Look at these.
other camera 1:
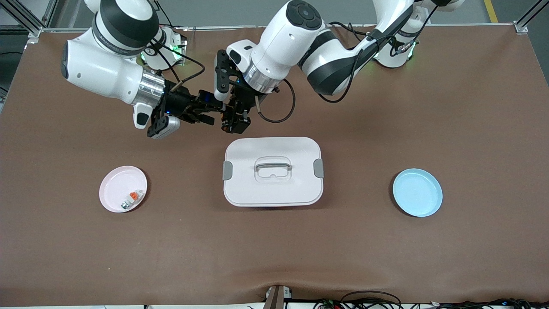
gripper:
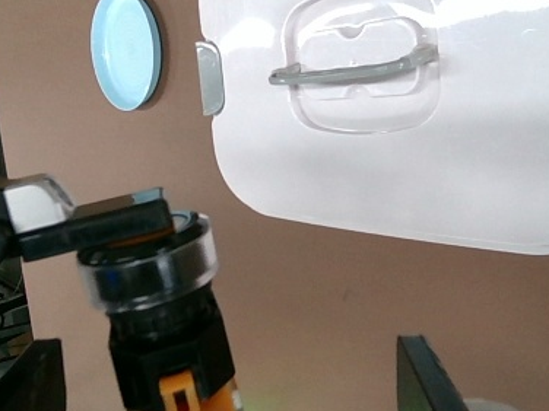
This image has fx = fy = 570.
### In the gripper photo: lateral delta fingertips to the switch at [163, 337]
Maybe 0.024 m left.

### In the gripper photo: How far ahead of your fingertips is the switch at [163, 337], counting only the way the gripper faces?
The switch at [163, 337] is 0.026 m ahead.

